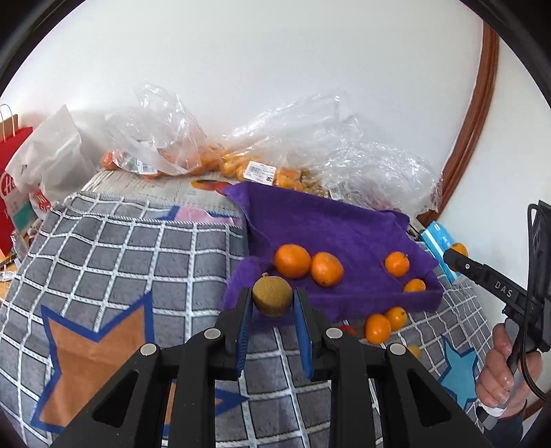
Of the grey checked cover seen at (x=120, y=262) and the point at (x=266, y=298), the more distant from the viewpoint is the grey checked cover seen at (x=120, y=262).
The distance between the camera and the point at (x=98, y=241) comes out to 18.8 centimeters.
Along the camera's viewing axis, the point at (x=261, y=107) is 39.2 centimeters out.
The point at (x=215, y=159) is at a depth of 38.2 centimeters.
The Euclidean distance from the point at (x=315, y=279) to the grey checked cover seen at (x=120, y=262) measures 21.8 centimeters.
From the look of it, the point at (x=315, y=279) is 23.2 centimeters from the camera.
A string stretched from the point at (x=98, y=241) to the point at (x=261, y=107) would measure 39.5 centimeters.
